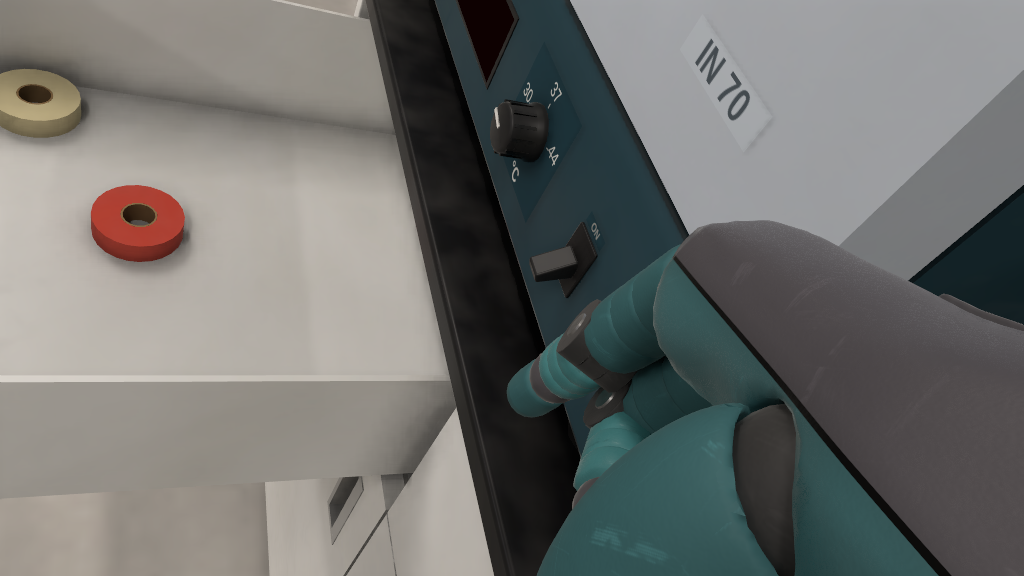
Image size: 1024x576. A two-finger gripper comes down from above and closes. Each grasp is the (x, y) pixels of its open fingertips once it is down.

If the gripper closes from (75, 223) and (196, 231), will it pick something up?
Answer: Yes

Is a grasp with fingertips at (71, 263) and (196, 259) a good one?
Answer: No

